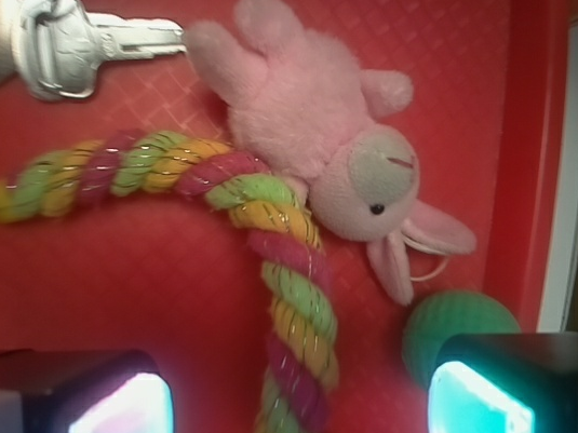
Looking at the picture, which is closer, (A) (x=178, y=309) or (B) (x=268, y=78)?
(B) (x=268, y=78)

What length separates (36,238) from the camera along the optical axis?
10.7cm

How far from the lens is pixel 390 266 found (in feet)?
0.413

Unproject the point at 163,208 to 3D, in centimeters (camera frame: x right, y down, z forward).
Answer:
(-4.1, -0.3, 11.5)

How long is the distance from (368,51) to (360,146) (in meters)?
0.052

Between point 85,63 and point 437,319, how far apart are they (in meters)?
0.137

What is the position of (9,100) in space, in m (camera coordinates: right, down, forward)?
(-0.085, -0.036, 0.104)

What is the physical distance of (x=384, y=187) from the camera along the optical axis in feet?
0.325

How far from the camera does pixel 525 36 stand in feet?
0.451

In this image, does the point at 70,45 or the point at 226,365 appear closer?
the point at 70,45

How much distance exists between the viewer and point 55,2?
100 millimetres

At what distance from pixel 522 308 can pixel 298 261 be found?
3.99 inches

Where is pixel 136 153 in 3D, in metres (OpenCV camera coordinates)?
(-0.041, -0.017, 0.097)

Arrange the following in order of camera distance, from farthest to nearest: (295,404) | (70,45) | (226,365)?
(226,365), (70,45), (295,404)

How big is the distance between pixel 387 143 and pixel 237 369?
0.298ft

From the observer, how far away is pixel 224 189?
3.86 inches

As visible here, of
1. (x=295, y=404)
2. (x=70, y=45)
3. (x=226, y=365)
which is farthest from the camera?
(x=226, y=365)

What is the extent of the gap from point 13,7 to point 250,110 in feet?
0.262

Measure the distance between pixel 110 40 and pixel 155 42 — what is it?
0.013m

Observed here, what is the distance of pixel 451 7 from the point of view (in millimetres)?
137

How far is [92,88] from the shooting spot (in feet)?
0.352

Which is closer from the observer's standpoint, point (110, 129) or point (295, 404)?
point (295, 404)

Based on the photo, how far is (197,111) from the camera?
0.384 ft
